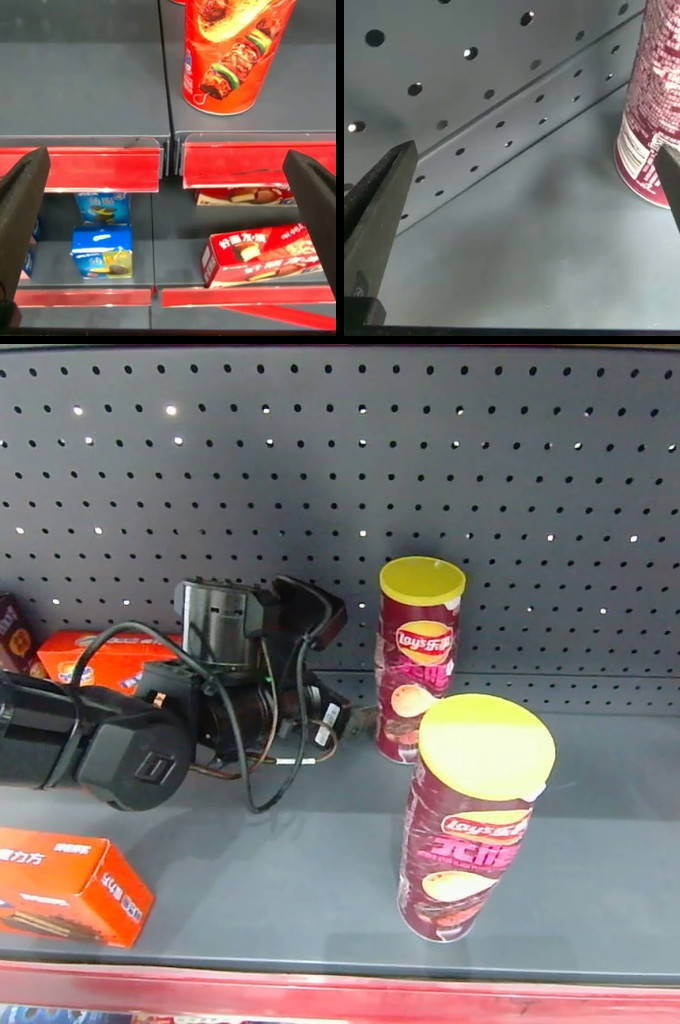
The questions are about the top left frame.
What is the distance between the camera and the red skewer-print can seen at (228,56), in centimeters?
21.8 centimeters from the camera.
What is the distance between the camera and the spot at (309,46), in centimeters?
32.9 centimeters from the camera.
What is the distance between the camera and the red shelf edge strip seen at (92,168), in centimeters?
24.5 centimeters from the camera.
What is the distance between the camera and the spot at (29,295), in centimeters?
54.3 centimeters from the camera.
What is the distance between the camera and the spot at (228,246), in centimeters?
51.1 centimeters from the camera.
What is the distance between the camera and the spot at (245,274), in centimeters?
52.0 centimeters from the camera.
